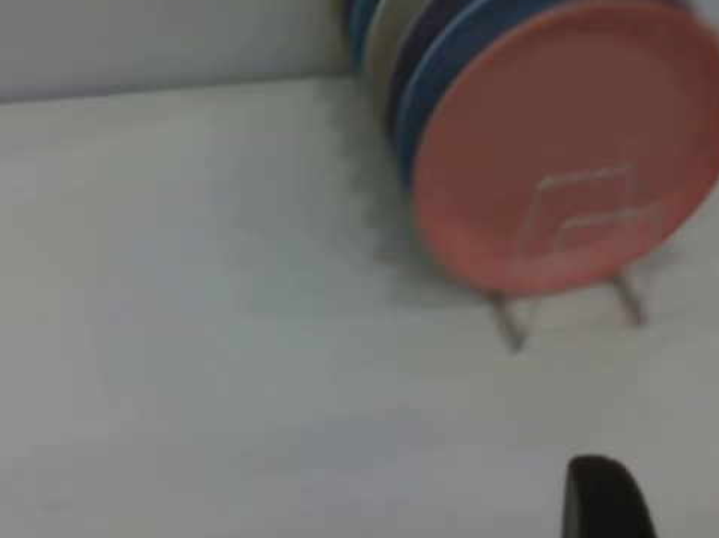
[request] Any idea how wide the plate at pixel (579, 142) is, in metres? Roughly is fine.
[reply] My estimate is 0.20 m.
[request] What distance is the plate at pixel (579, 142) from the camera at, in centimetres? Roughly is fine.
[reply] Roughly 55 cm.
